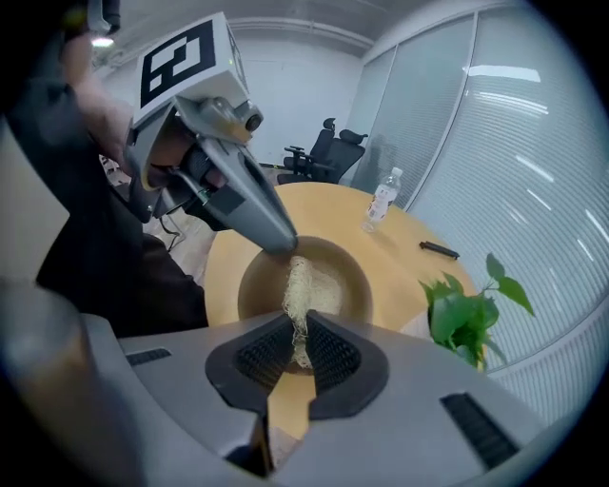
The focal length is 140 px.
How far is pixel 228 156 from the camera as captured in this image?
3.20 inches

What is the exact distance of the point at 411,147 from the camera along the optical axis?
0.853 m

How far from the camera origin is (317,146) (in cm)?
199.8

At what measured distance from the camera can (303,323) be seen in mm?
99

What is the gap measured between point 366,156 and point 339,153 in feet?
1.210

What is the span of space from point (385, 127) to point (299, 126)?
1.657m

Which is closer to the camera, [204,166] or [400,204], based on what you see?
[204,166]

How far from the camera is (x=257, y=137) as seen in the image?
2.300m

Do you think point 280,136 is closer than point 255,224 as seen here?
No

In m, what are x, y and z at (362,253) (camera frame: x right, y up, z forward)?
(0.164, -0.039, 0.395)

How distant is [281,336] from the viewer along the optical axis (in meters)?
0.084

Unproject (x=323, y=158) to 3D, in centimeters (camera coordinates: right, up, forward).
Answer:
(24.1, 108.0, 174.3)

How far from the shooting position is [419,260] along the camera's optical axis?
42.7 centimetres

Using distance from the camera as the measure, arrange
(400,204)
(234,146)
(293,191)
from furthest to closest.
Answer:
(400,204) > (293,191) > (234,146)

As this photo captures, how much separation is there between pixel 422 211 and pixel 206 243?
180.8 centimetres

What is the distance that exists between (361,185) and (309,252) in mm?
1803

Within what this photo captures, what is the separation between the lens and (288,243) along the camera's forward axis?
0.115 meters
